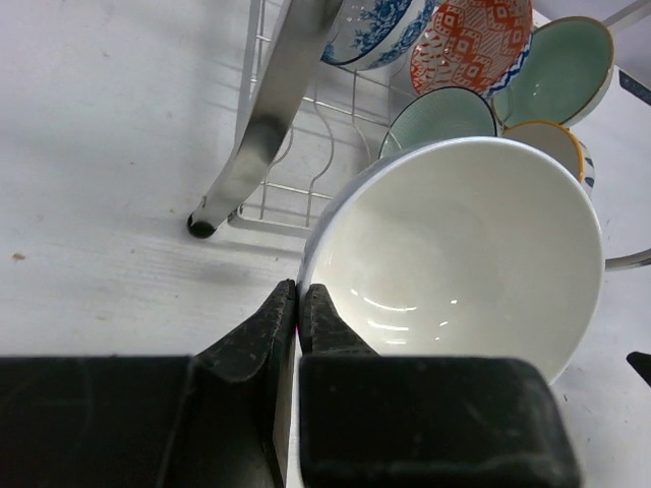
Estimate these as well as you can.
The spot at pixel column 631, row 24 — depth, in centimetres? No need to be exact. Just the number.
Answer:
59
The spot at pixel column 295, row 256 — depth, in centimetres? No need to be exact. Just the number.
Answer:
36
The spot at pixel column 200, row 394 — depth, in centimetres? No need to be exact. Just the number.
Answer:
4
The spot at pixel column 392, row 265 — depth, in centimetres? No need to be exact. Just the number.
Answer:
18
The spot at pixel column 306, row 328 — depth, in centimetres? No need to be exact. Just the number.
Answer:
10
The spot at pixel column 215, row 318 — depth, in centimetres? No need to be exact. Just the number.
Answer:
32
